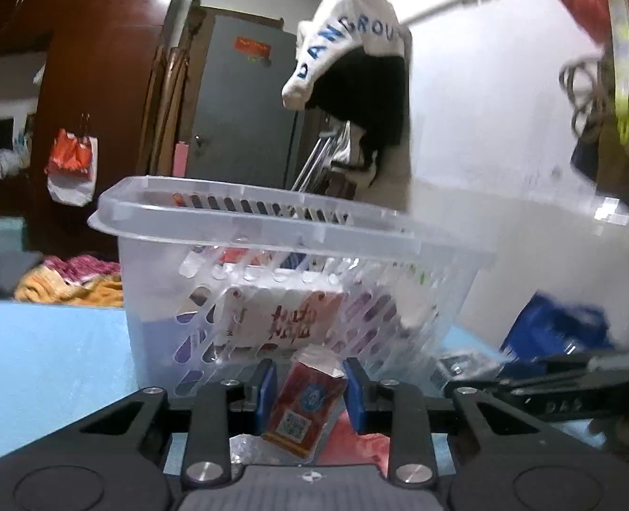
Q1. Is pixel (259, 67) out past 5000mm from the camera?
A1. no

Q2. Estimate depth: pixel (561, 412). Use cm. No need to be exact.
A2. 14cm

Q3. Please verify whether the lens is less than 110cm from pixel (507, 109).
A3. yes

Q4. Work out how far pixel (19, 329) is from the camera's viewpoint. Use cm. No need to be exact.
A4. 23cm

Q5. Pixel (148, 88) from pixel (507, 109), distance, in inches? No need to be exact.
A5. 80in

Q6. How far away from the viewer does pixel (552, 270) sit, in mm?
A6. 700mm

